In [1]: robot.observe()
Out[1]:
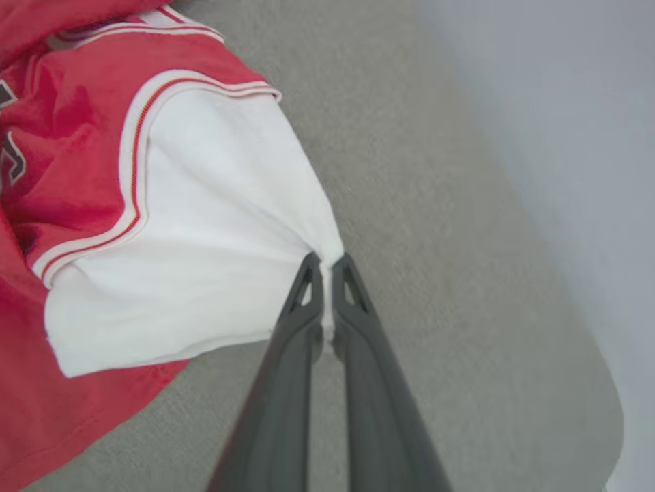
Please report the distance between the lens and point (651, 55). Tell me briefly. It's 281 mm away.
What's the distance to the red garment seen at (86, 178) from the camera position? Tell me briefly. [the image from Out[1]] It's roughly 170 mm from the lens.
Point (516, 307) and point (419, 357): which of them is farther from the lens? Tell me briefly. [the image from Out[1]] Point (516, 307) is deeper.
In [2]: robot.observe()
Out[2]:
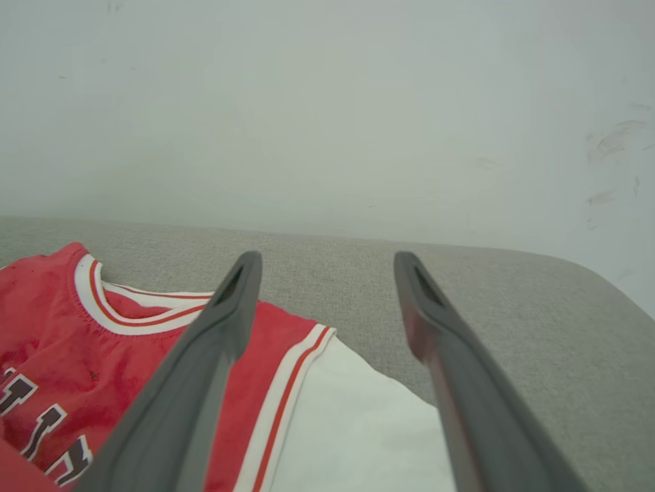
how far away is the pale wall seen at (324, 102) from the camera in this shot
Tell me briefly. The depth is 485 mm.
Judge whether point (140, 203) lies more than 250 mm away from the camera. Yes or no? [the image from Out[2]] Yes
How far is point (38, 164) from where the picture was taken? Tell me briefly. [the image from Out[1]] About 175 mm.
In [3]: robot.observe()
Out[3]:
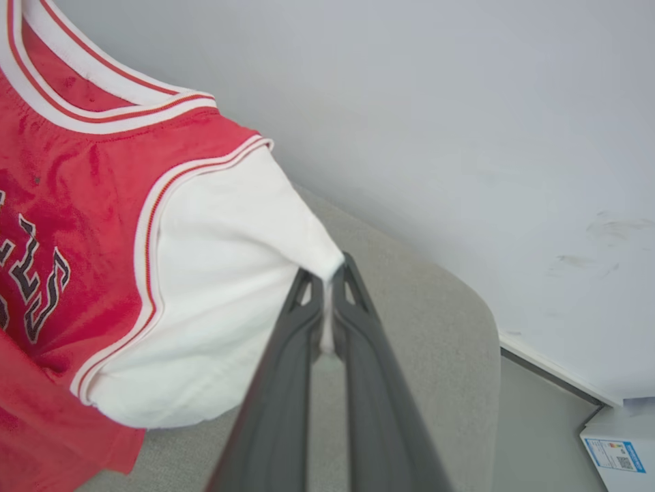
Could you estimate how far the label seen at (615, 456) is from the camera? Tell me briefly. That's 725 mm.
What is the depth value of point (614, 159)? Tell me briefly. 401 mm from the camera.
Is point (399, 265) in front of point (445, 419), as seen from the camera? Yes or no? No
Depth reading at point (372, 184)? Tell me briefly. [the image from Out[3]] Looks like 561 mm.
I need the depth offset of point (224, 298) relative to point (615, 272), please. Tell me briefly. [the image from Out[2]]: About -509 mm.
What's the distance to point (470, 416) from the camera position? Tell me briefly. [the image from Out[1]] I'd estimate 287 mm.
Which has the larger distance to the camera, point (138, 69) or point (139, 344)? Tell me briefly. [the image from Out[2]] That's point (138, 69).
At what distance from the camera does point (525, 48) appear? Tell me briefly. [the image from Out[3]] It's about 344 mm away.
